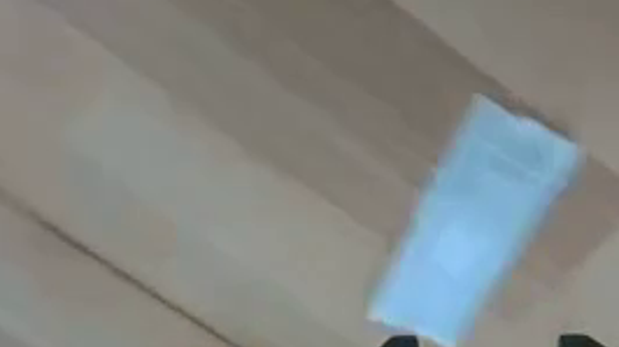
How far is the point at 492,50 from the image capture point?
136 mm

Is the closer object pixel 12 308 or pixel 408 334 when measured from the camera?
pixel 408 334

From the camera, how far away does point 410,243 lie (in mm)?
159

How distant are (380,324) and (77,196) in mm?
73

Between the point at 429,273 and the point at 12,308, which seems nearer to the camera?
the point at 429,273

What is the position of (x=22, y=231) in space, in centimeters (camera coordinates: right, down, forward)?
(-6.6, 1.4, 18.9)

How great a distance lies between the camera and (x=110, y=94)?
16.4cm

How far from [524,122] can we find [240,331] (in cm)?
8.7

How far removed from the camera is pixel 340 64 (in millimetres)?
146

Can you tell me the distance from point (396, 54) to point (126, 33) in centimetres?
5.3

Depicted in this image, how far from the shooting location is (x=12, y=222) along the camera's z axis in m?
0.19

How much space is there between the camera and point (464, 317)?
164mm

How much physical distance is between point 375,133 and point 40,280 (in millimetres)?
96

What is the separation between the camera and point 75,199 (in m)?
0.18

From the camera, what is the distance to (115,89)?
163 millimetres

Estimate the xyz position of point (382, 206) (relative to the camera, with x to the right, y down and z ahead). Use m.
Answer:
(0.016, 0.007, 0.157)

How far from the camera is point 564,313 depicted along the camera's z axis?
15.7cm

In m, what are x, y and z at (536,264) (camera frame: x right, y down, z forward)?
(0.048, 0.019, 0.153)

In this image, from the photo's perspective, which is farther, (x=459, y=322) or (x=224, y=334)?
(x=224, y=334)

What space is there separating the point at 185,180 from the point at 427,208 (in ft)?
0.17

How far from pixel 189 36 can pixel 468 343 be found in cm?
8.8
